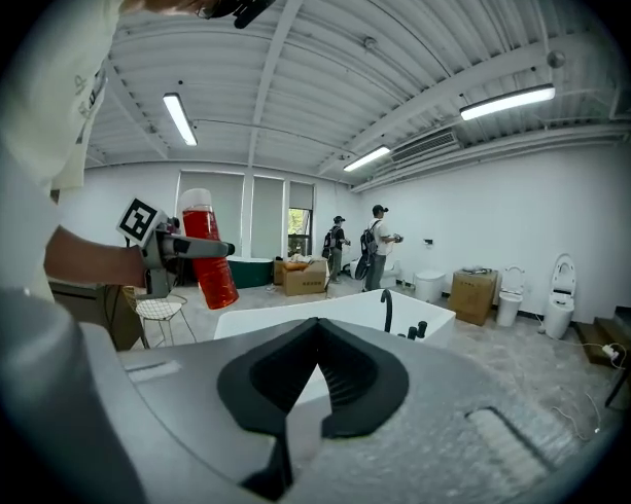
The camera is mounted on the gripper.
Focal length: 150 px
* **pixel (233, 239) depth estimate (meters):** 3.34
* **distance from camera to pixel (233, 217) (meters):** 3.30
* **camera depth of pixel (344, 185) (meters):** 4.21
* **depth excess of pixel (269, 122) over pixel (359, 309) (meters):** 0.78
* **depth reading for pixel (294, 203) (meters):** 3.84
